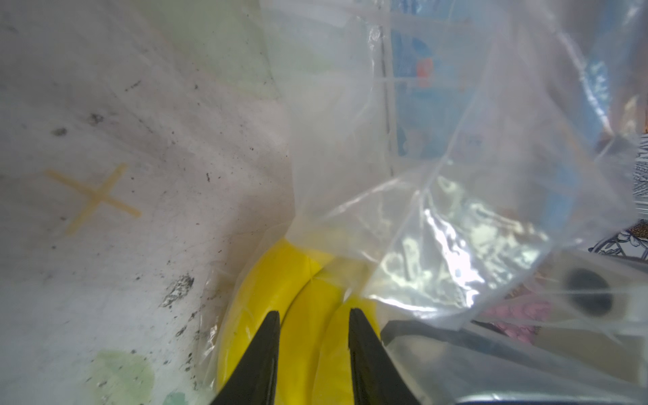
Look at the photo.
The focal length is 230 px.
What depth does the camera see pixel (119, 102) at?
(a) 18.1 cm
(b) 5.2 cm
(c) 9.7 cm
c
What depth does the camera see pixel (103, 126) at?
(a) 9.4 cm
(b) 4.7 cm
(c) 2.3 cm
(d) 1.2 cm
a
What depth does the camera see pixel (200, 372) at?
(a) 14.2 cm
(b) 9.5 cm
a
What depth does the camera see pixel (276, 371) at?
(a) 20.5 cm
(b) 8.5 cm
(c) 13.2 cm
b
